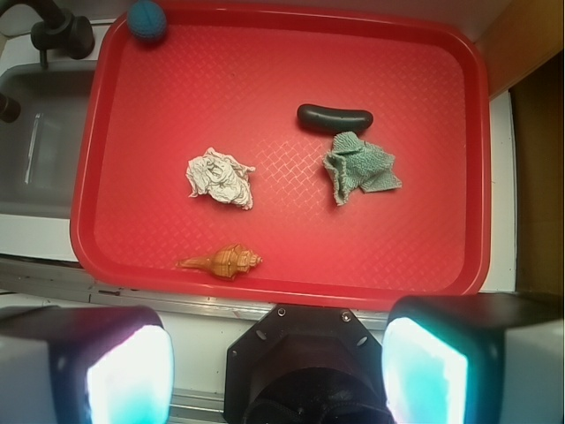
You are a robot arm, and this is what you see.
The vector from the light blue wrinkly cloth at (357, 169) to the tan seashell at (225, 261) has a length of 0.150m.
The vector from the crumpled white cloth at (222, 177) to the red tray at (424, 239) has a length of 0.207m.
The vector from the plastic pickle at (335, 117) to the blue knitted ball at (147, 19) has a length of 0.219m.
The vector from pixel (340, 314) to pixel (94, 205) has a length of 0.273m.
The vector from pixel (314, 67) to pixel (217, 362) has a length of 0.319m.
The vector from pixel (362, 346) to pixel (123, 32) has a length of 0.409m.
